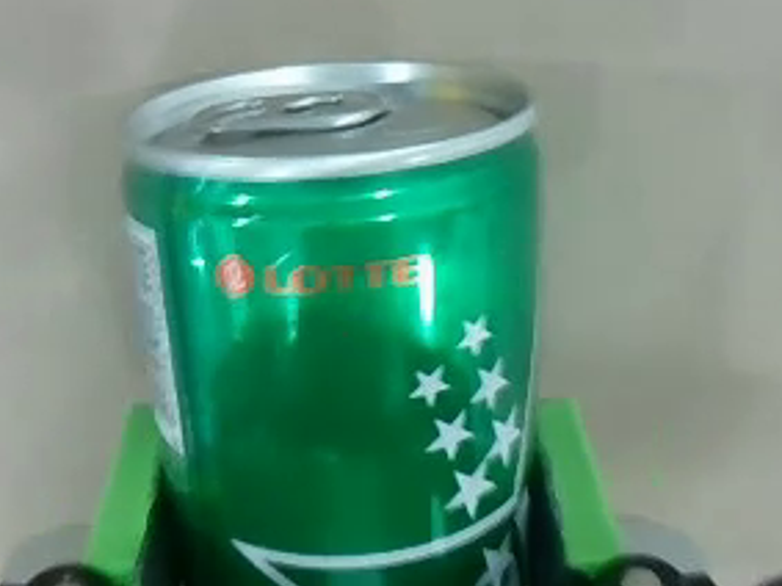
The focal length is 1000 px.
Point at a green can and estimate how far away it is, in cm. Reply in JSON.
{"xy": [332, 216], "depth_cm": 10.5}
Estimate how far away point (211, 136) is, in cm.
11.7
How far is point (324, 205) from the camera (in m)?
0.105
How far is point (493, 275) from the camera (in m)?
0.113
